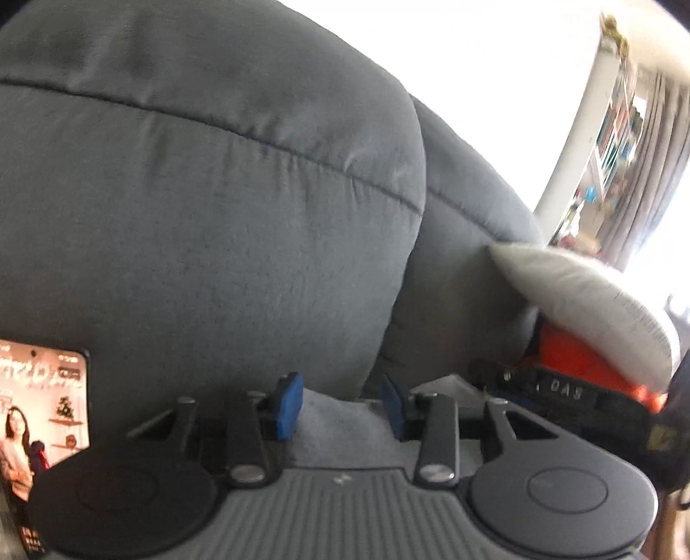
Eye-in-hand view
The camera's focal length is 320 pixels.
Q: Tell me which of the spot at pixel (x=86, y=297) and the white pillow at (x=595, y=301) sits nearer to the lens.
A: spot at pixel (x=86, y=297)
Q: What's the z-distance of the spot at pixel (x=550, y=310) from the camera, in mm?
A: 429
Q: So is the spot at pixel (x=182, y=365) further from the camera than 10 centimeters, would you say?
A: yes
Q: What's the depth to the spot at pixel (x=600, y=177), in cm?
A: 110.7
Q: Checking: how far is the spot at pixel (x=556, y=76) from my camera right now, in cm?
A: 67.2
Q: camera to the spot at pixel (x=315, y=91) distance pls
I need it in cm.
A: 22.8
